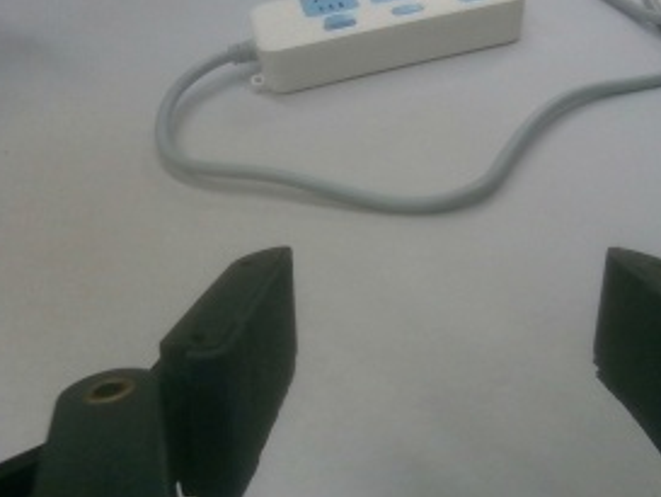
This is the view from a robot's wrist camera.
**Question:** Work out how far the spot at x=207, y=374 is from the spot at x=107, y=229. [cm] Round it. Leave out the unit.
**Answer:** 22

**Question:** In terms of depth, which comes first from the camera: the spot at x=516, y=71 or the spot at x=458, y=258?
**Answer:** spot at x=458, y=258

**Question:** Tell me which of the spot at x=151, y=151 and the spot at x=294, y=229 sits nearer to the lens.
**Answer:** spot at x=294, y=229

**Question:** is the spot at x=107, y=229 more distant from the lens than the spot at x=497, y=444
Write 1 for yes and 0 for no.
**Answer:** 1

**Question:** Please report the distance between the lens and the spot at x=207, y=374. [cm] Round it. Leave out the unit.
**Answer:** 7

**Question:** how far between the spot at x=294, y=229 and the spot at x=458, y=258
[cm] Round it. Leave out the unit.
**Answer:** 8

